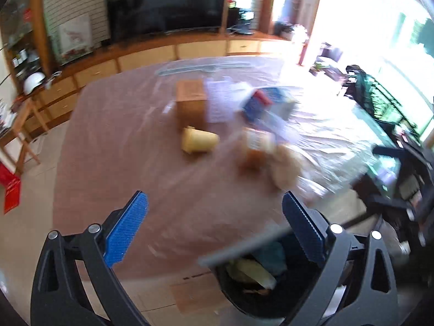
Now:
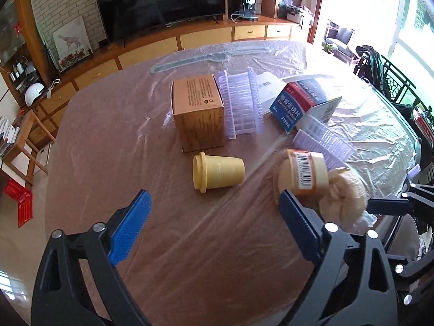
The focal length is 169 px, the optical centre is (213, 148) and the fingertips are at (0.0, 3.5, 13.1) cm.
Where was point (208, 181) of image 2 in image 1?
[193, 144]
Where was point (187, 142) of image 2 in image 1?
[181, 123]
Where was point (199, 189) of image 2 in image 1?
[187, 150]
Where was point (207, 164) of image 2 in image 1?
[193, 133]
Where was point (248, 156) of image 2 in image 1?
[223, 134]
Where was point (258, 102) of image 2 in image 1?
[233, 102]
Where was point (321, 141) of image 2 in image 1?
[275, 128]
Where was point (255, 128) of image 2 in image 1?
[230, 118]
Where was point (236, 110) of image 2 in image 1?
[217, 105]
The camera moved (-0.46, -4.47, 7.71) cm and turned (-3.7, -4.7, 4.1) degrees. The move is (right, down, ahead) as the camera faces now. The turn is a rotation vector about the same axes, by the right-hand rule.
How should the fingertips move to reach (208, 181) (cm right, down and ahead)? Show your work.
In image 1: (193, 144)
Lens distortion: small
Without the rotation = (193, 144) rotated by (3.7, 4.7, -4.1) degrees = (206, 134)
Disparity in y = 134 - 181 = -47 px
Pixels from centre = 134 - 148 = -14 px
Depth = (focal length × move down - pixels from centre × move ahead) / disparity = (169 × (-4.47) - (-14) × 7.71) / (-47) = (-755.43 - (-107.94)) / (-47) = -647.49 / (-47) = 13.8 cm
Right of the camera = (x - centre x) × depth / focal length = (208 - 213) × 13.8 / 169 = -0.4 cm
Down from the camera = (y - centre y) × depth / focal length = (181 - 148) × 13.8 / 169 = 2.7 cm
Offset = (right, down, depth) - fingertips = (-0.4, 2.7, 13.8) - (0.0, 3.5, 13.1) = (-0.4, -0.8, 0.7) cm
Between the fingers? maybe
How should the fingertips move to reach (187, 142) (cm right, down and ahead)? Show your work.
In image 1: (181, 123)
Lens distortion: small
Without the rotation = (181, 123) rotated by (3.7, 4.7, -4.1) degrees = (193, 114)
Disparity in y = 114 - 142 = -28 px
Pixels from centre = 114 - 148 = -34 px
Depth = (focal length × move down - pixels from centre × move ahead) / disparity = (169 × (-4.47) - (-34) × 7.71) / (-28) = (-755.43 - (-262.14)) / (-28) = -493.29 / (-28) = 17.6 cm
Right of the camera = (x - centre x) × depth / focal length = (187 - 213) × 17.6 / 169 = -2.7 cm
Down from the camera = (y - centre y) × depth / focal length = (142 - 148) × 17.6 / 169 = -0.6 cm
Offset = (right, down, depth) - fingertips = (-2.7, -0.6, 17.6) - (0.0, 3.5, 13.1) = (-2.7, -4.1, 4.5) cm
Between the fingers? no
